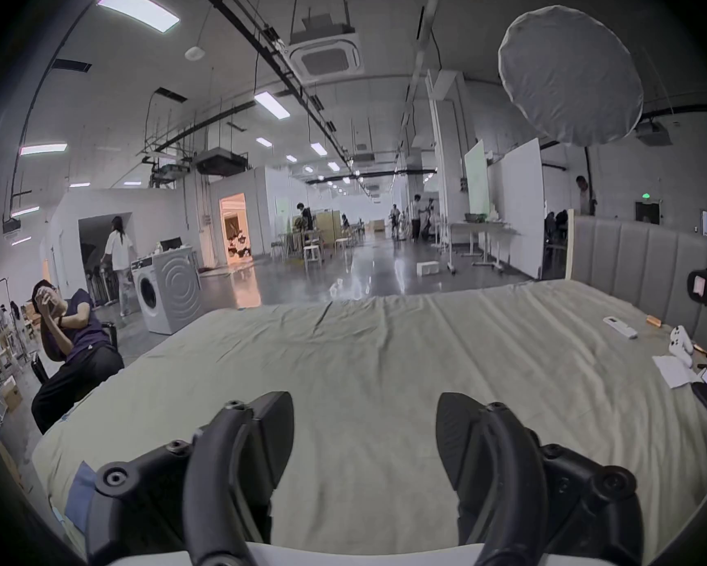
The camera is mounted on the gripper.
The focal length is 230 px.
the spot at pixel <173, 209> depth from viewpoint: 19 feet
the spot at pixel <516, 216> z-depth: 9 feet
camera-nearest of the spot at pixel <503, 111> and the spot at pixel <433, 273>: The spot at pixel <433, 273>
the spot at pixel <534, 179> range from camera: 7 feet
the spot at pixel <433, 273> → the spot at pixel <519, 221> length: 5 feet
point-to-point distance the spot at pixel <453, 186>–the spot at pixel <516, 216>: 9 feet
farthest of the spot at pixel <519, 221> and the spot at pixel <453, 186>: The spot at pixel <453, 186>
